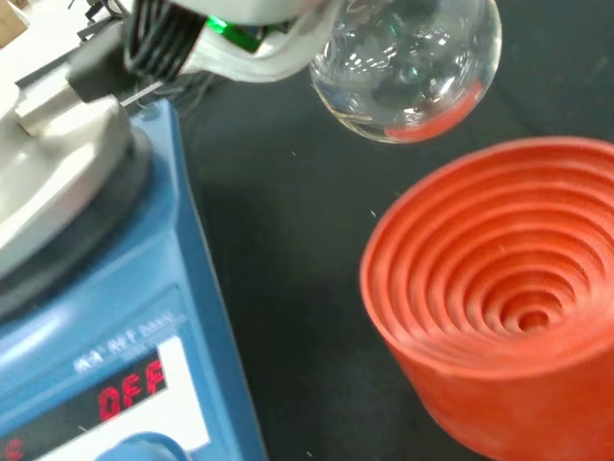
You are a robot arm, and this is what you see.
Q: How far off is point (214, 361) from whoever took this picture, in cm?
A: 20.4 centimeters.
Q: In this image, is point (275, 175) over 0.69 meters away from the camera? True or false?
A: False.
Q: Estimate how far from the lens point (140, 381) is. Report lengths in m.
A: 0.209 meters.
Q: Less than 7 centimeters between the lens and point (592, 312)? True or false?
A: False.
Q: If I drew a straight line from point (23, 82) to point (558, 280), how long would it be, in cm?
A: 77.3 centimeters.
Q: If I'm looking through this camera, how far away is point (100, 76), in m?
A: 0.254 meters.
